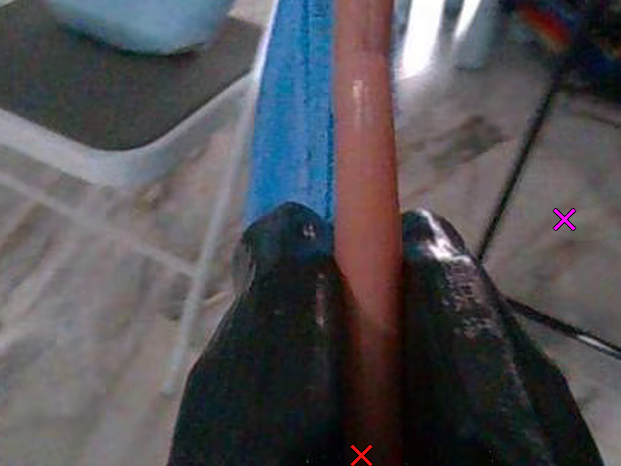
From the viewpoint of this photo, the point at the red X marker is 7 cm away.
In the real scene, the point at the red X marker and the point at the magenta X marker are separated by 123 cm, point to point.
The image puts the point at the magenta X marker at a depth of 120 cm.
